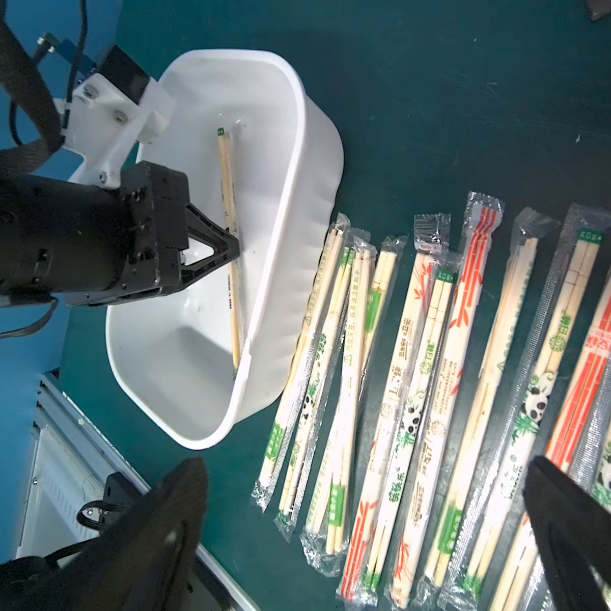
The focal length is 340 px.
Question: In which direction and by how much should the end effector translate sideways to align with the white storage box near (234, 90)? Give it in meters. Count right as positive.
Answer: -0.099

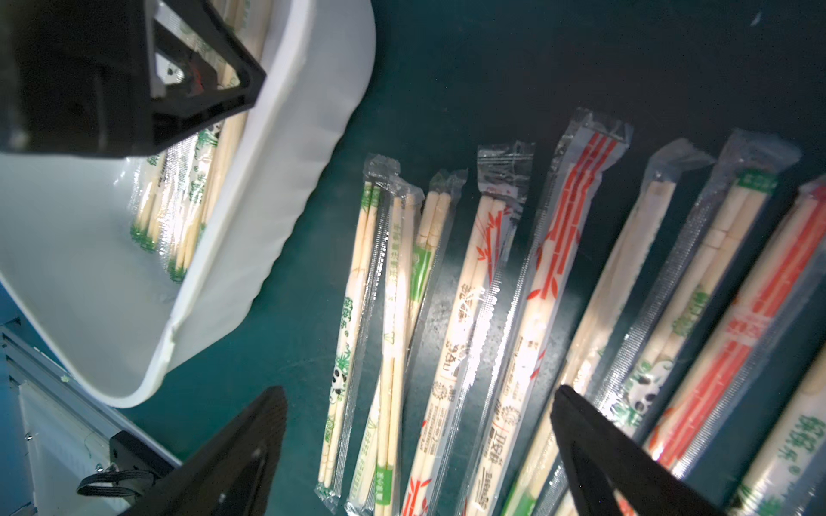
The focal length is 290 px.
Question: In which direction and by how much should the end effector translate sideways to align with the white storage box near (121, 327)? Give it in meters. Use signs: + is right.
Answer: -0.186

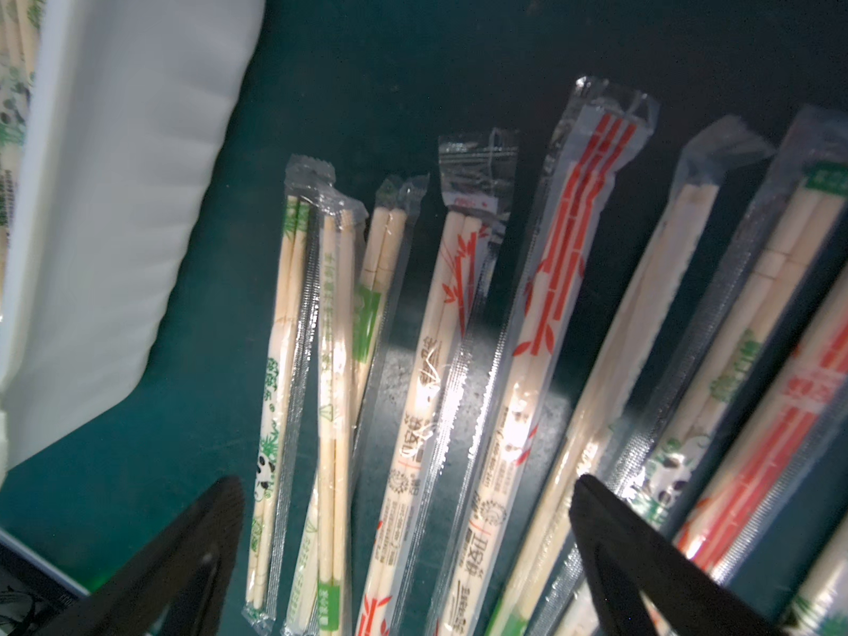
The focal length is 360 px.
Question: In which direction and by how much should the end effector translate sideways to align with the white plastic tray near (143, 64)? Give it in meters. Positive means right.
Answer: -0.066

